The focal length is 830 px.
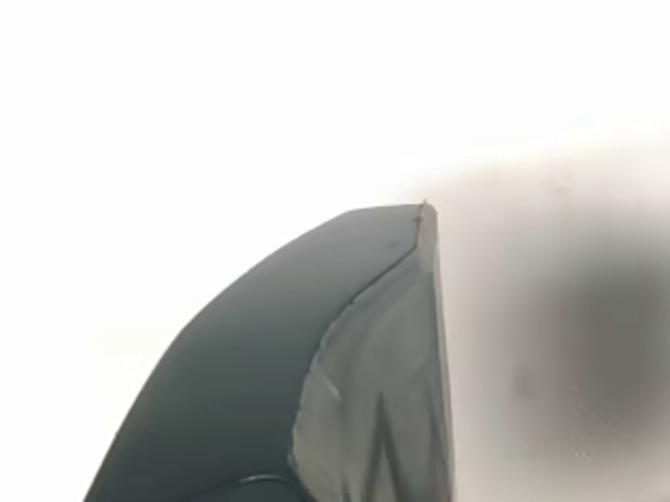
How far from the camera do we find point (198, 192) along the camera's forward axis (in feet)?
1.008

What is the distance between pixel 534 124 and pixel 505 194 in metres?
0.027

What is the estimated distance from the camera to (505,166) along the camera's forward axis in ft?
0.955

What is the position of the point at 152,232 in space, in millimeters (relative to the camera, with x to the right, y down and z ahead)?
(-66, -6, 313)

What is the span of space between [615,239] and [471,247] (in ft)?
0.172

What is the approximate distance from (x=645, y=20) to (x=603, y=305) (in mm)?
102

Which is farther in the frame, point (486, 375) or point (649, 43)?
point (486, 375)

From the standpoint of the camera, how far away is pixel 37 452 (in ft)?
1.125

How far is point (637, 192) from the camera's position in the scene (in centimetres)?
28.7

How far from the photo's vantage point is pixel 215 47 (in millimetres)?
293

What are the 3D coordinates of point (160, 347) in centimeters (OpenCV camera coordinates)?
(-6.6, 3.7, 32.4)

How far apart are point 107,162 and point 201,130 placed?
0.036 m

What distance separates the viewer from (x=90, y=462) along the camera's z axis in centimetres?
34.1

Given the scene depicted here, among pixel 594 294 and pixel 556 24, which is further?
pixel 594 294

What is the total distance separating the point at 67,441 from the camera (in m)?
0.340

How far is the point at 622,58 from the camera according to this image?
27.7 cm

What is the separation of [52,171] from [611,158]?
0.200 m

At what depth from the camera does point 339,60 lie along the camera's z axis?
28.9 centimetres

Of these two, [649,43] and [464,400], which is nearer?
[649,43]

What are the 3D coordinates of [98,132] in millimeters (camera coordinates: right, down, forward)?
(-82, -41, 306)

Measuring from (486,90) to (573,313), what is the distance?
0.088 m
